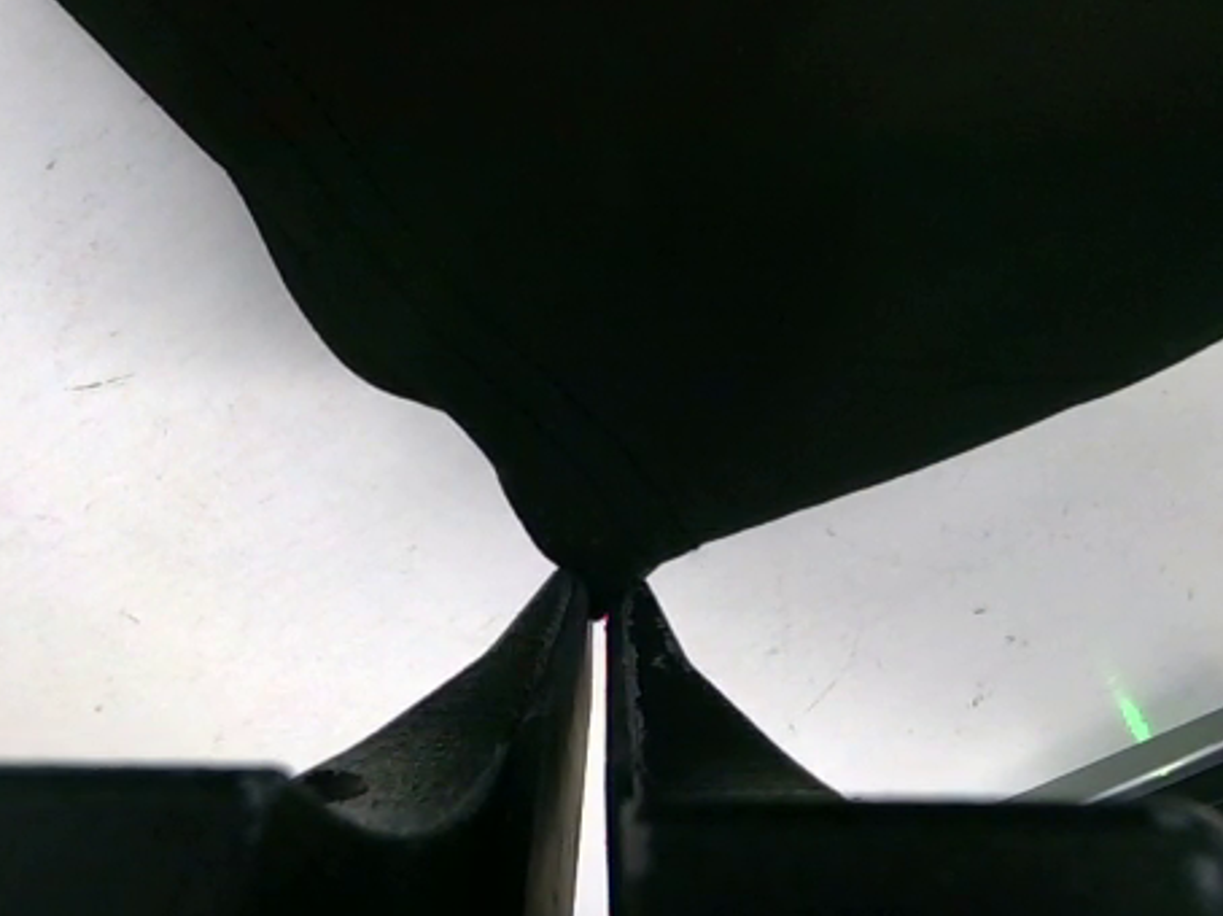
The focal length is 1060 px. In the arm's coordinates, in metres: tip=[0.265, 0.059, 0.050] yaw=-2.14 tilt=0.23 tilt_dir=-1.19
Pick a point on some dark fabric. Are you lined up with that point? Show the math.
Dark fabric: at (750, 165)
Spot straight below the gripper: (578, 415)
Offset right in the image ≈ 0.026 m
Offset up in the image ≈ 0.044 m
Image right, in the arm's axes = (cos(yaw), sin(yaw)) = (cos(-2.14), sin(-2.14)) = (-0.539, -0.842)
Image up, in the arm's axes = (-sin(yaw), cos(yaw)) = (0.842, -0.539)
Move = offset right × image right + offset up × image up = 0.026 × (-0.539, -0.842) + 0.044 × (0.842, -0.539) = (0.023, -0.046) m
Target = tip + move = (0.265, 0.059) + (0.023, -0.046) = (0.288, 0.013) m
Length of the move = √(0.023² + (-0.046)²) = 0.051 m
Lined up (within 0.02 m)? 0.051 ≥ 0.02, so no
